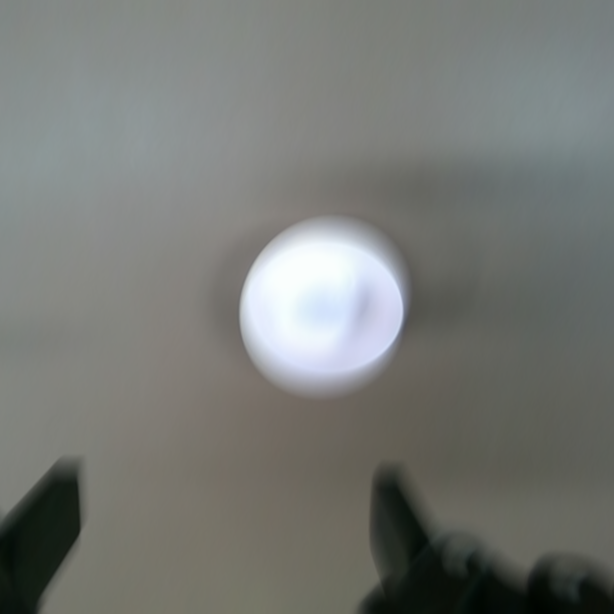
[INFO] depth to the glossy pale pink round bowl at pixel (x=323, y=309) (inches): 16
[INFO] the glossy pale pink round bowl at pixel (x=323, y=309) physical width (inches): 5
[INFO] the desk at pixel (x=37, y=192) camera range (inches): 15
